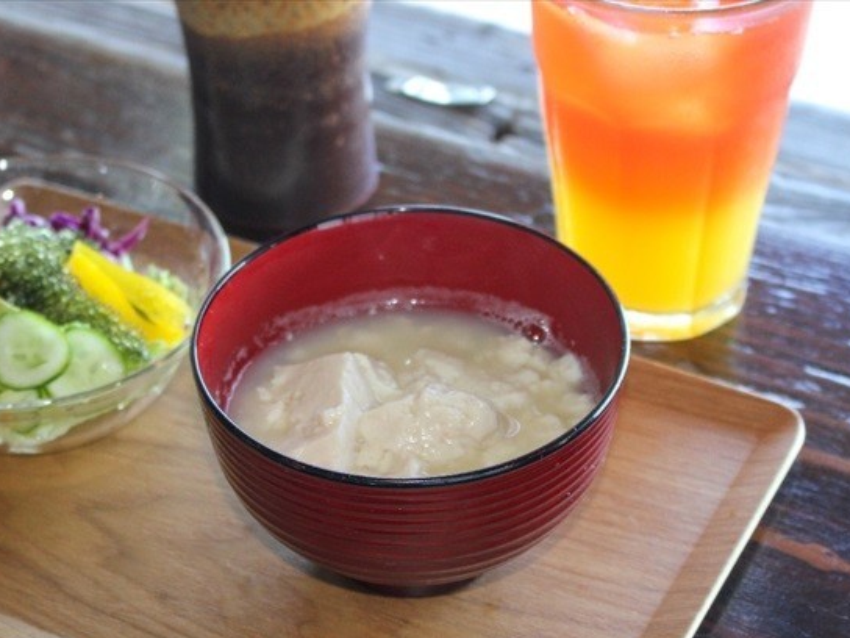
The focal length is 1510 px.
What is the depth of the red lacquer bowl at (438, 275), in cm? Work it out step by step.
Edge pixels: (190, 358), (629, 358)
Physical size ≈ 12.3 cm
Apparent size = 629 − 190 = 439 px
Distance from the camera = focal length × physical size / apparent size = 1510 × 12.3 / 439 = 42.3 cm
